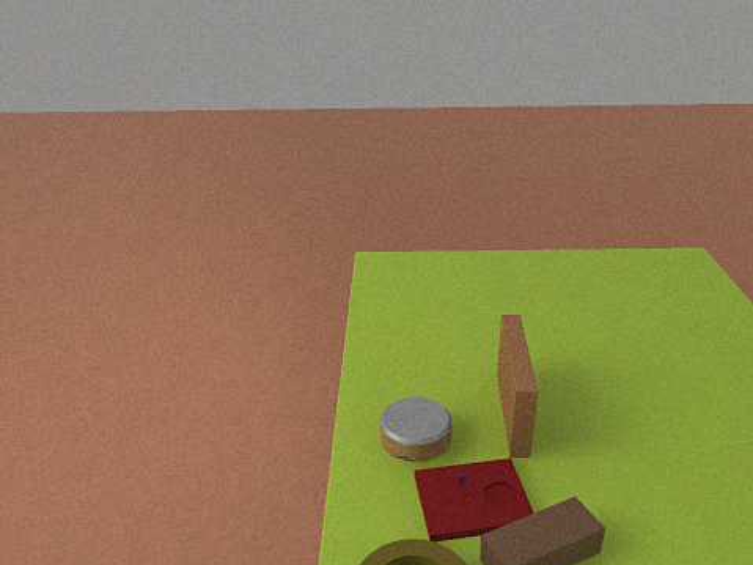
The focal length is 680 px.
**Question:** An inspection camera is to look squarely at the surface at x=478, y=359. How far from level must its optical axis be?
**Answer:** 90 deg

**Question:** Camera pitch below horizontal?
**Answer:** 29 deg

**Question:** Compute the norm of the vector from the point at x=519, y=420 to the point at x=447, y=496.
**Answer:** 0.117 m

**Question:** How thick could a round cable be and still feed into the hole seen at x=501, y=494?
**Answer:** 0.037 m

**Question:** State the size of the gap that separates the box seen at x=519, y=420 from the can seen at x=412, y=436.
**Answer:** 0.067 m

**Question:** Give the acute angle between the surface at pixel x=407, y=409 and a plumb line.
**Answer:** 90 deg

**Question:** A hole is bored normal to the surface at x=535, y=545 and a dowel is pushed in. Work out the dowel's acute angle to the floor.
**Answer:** 90 deg

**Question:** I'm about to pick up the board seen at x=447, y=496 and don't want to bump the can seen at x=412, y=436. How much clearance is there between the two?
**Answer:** 0.017 m

